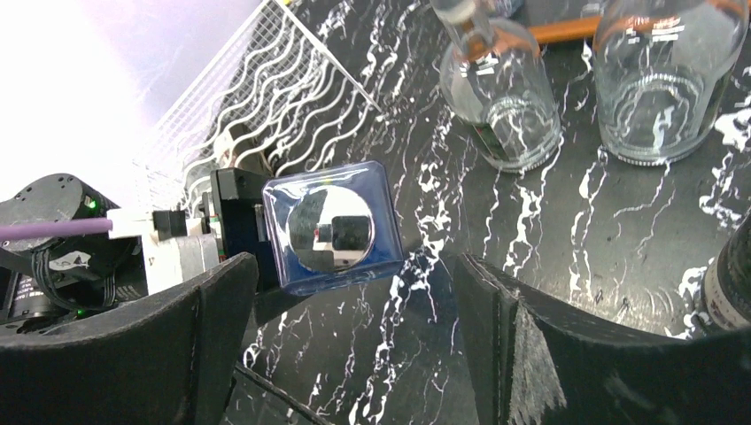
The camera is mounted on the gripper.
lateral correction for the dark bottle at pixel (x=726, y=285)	Right
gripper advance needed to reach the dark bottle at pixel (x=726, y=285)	2.3 cm
